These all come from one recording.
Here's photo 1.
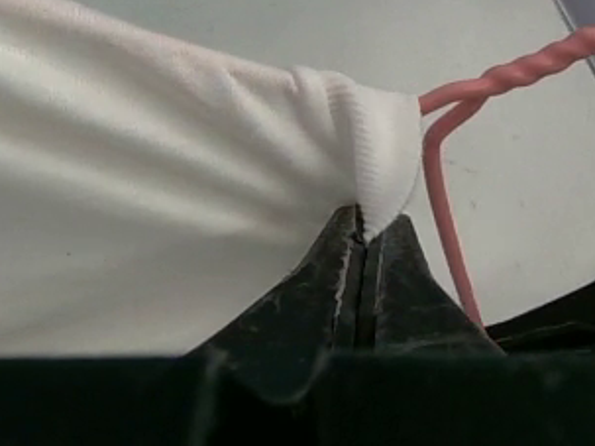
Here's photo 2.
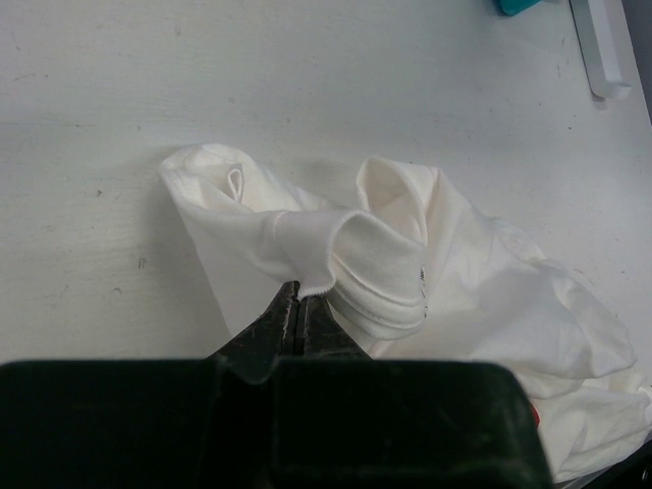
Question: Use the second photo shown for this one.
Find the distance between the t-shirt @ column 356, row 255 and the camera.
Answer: The depth of the t-shirt @ column 356, row 255 is 5.7 inches.

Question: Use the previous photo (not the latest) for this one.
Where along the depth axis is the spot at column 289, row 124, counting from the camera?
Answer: The estimated depth of the spot at column 289, row 124 from the camera is 6.3 inches.

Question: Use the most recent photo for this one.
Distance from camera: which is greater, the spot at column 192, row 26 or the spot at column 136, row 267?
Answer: Comparing the spot at column 192, row 26 with the spot at column 136, row 267, the object at greater depth is the spot at column 192, row 26.

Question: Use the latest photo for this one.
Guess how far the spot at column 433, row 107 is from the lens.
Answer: Seen from the camera, the spot at column 433, row 107 lies at a depth of 13.8 inches.

